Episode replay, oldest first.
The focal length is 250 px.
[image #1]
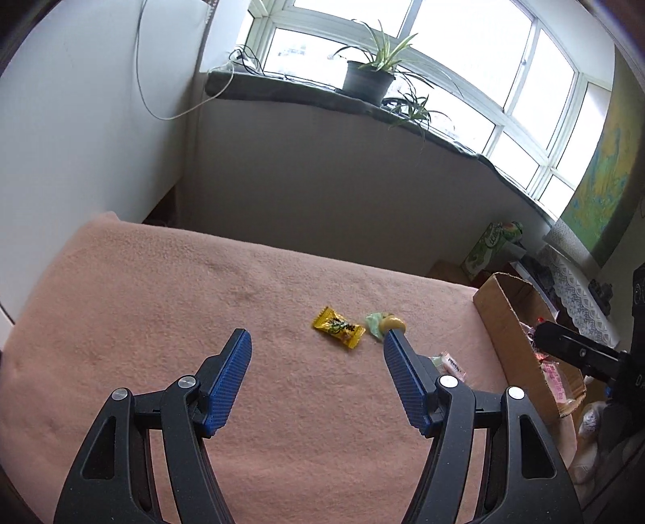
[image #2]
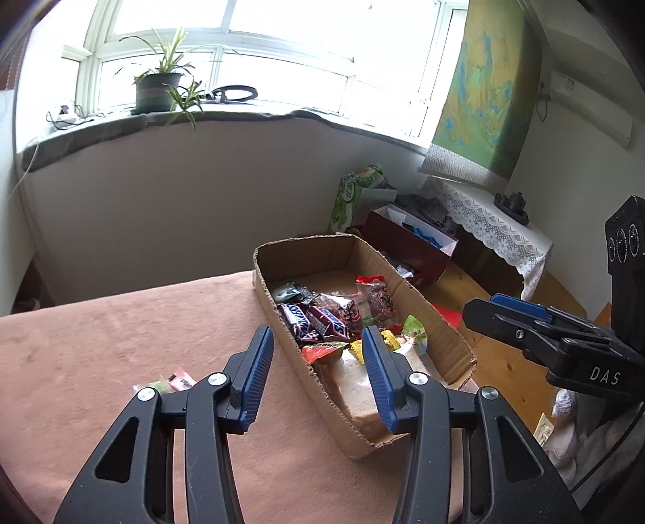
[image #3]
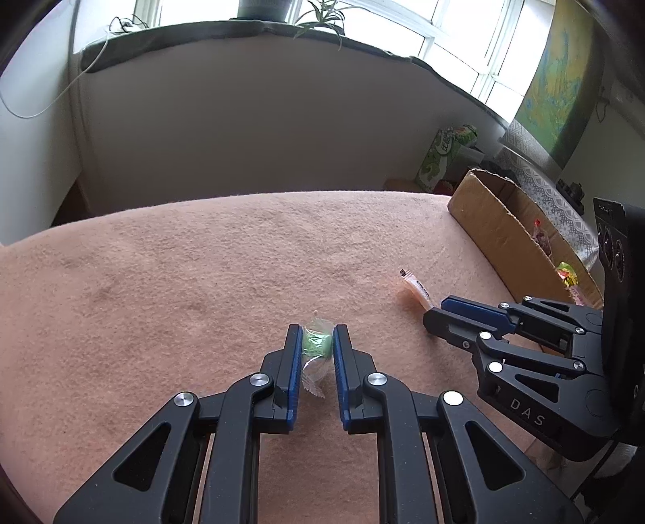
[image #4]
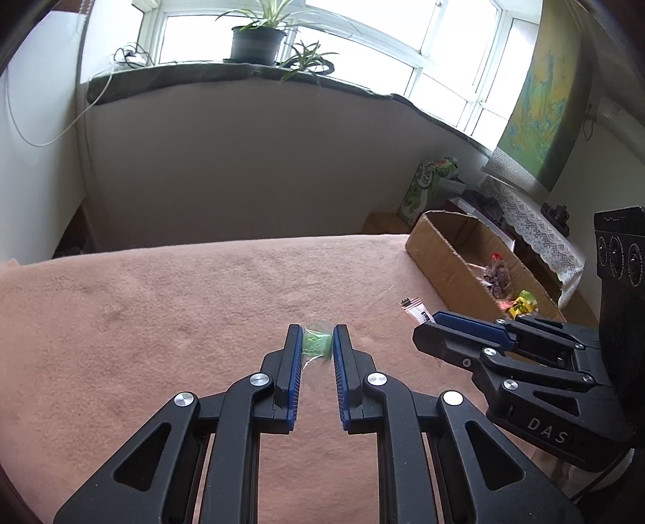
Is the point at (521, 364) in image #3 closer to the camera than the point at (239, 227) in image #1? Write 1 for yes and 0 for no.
1
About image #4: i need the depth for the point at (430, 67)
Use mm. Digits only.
1163
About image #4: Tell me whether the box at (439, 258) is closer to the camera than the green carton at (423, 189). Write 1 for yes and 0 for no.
1
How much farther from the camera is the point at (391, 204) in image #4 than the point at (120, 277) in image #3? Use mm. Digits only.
818
